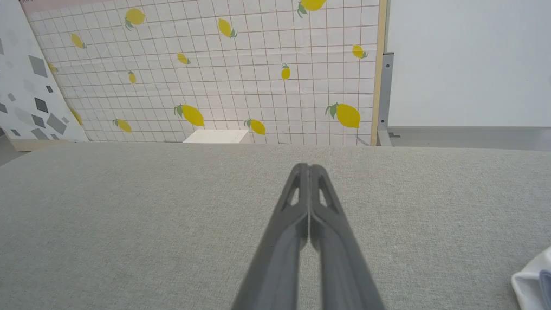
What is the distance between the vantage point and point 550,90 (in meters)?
0.842

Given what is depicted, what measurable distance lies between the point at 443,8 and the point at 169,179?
3.176 feet

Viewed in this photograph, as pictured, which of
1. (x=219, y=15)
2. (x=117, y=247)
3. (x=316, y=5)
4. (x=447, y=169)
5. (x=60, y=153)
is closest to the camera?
(x=117, y=247)

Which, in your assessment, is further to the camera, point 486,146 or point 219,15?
point 486,146

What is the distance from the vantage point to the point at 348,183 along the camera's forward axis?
1.091 ft

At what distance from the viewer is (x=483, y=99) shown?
0.920 metres

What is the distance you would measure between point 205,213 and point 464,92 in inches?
40.87

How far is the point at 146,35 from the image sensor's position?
0.941 metres

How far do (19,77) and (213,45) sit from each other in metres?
0.955

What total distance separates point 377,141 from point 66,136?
1.428 m

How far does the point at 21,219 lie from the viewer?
0.358 meters

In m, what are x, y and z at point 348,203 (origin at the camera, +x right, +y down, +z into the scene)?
(0.084, 0.055, 0.300)

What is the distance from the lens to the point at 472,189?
11.59 inches

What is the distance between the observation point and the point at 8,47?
1.121 meters

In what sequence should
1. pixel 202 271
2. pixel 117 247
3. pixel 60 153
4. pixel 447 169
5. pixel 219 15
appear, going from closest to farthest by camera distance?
pixel 202 271 < pixel 117 247 < pixel 447 169 < pixel 60 153 < pixel 219 15

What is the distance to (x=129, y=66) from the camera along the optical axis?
1.026 metres

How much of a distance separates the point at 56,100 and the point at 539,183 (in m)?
1.600

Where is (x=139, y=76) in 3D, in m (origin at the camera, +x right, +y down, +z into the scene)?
(-0.510, -0.296, 1.041)

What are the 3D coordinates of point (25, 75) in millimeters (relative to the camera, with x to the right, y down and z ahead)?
(-1071, -343, 1185)

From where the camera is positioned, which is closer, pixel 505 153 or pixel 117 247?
pixel 117 247

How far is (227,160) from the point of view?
0.427 metres

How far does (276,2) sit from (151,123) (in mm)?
709

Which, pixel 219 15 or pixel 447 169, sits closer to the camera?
pixel 447 169
